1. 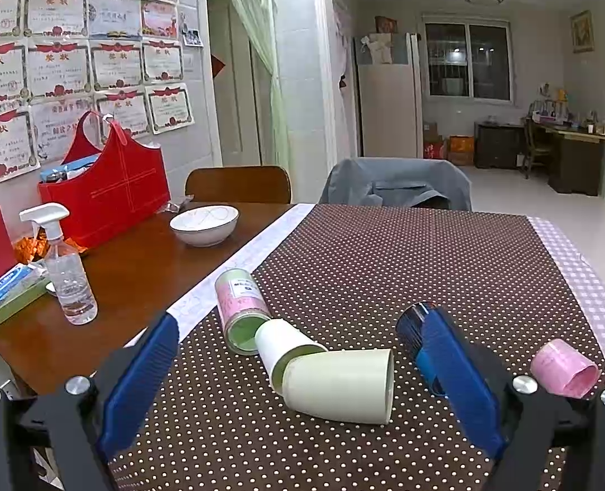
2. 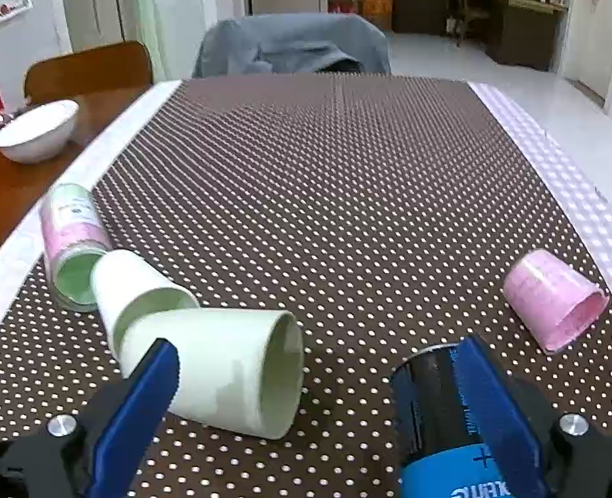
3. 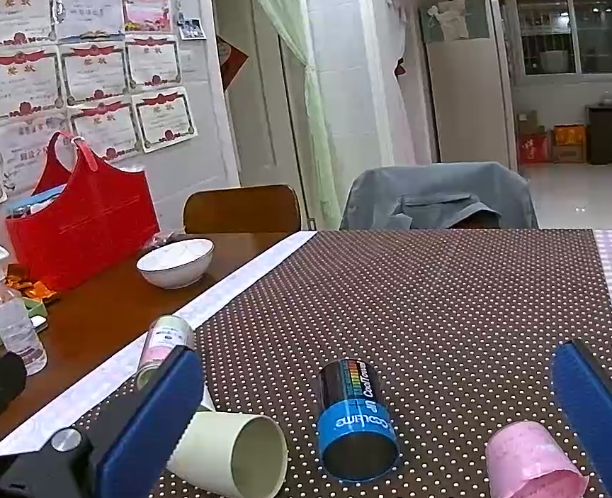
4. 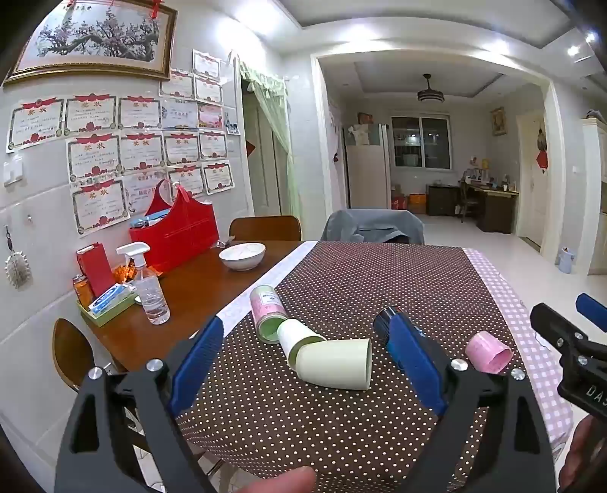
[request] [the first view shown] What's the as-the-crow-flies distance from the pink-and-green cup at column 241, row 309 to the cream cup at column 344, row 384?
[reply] My estimate is 0.186 m.
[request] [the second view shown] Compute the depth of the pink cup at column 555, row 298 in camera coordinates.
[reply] Close to 0.261 m.
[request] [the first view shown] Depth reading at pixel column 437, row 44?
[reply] That's 4.144 m.
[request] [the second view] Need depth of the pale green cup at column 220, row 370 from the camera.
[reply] 0.207 m.
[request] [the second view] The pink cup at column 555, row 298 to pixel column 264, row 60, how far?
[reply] 0.920 m
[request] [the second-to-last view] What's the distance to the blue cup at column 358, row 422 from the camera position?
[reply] Maybe 0.332 m.
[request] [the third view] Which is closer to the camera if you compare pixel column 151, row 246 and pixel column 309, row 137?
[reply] Pixel column 151, row 246.
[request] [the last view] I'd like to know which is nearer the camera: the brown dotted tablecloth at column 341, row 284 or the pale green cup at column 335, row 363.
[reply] The pale green cup is the nearer one.
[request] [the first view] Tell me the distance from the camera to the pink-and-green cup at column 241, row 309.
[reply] Estimated at 0.432 m.
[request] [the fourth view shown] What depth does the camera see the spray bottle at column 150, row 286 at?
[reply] Depth: 0.489 m.
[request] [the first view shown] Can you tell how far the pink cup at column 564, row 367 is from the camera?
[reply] Its depth is about 0.275 m.
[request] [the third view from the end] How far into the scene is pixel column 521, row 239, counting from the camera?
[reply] Looks like 0.383 m.
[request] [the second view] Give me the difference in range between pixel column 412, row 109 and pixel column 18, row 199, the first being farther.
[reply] It's 0.146 m deeper.
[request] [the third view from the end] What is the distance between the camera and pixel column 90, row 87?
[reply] I'd estimate 0.904 m.
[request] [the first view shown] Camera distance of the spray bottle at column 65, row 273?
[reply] Looks like 0.483 m.
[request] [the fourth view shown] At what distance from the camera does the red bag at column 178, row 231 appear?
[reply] It's 0.882 m away.
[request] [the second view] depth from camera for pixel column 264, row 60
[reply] Somewhere near 0.958 m.
